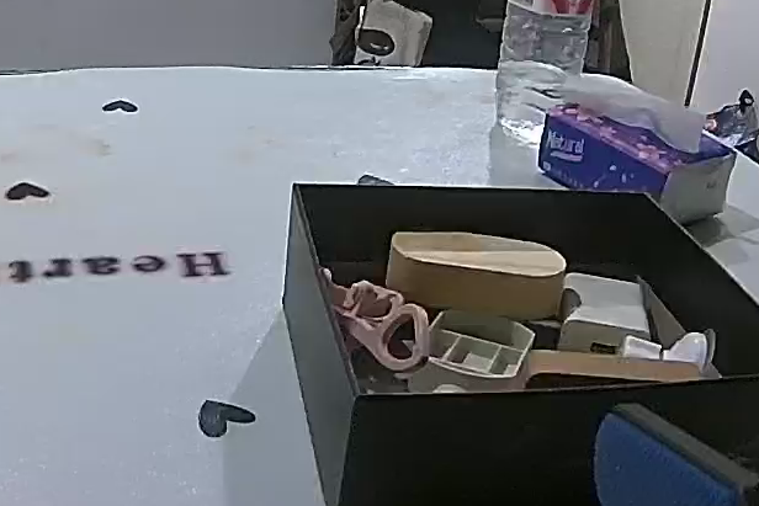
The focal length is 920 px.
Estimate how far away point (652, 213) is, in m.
0.469
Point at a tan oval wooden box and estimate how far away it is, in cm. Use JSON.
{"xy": [474, 271], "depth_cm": 43.2}
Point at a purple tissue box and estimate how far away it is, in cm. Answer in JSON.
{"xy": [635, 154], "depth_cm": 58.9}
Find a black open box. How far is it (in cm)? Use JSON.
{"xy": [467, 458], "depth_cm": 31.4}
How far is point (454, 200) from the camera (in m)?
0.468
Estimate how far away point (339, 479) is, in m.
0.318
